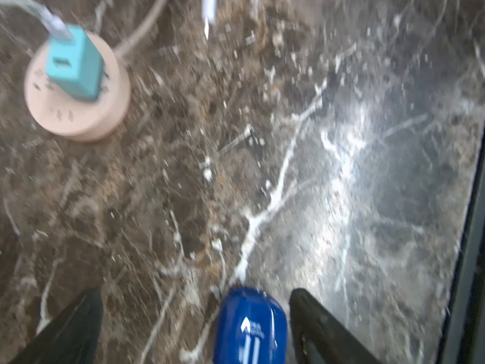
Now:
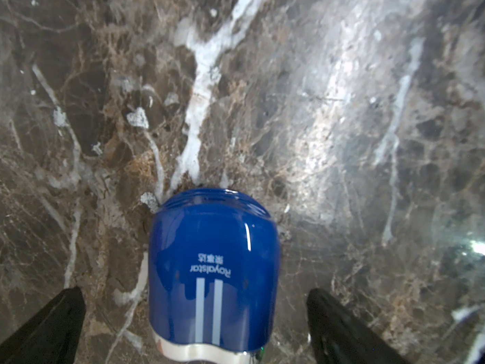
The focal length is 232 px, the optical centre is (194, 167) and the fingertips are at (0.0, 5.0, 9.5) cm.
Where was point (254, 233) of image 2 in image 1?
[276, 316]
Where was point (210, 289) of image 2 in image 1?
[252, 343]
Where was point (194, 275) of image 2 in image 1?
[245, 334]
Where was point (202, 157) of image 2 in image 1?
[247, 271]
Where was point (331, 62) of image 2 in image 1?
[311, 236]
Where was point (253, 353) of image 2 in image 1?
out of view
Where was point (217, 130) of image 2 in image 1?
[256, 258]
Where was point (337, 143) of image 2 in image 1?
[316, 275]
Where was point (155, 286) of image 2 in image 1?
[222, 339]
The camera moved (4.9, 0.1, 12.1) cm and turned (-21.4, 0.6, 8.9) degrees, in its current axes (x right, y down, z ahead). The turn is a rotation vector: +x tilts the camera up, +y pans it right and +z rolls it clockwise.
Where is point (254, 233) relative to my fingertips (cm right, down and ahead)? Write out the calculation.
Same point in image 1: (276, 316)
Lens distortion: small, but non-square pixels can throw off triangulation
Depth by eye ≈ 8.7 cm
Right of the camera ≈ 2.3 cm
Down from the camera ≈ 2.3 cm
Offset = (right, down, depth) − fingertips = (2.3, 2.3, 8.7) − (0.0, 5.0, 9.5) = (2.3, -2.7, -0.8) cm
Between the fingers? no
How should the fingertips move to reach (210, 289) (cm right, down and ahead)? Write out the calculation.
Same point in image 1: (252, 343)
Lens distortion: small, but non-square pixels can throw off triangulation
Depth by eye ≈ 8.8 cm
Right of the camera ≈ 0.6 cm
Down from the camera ≈ 4.3 cm
Offset = (right, down, depth) − fingertips = (0.6, 4.3, 8.8) − (0.0, 5.0, 9.5) = (0.6, -0.7, -0.7) cm
Between the fingers? yes
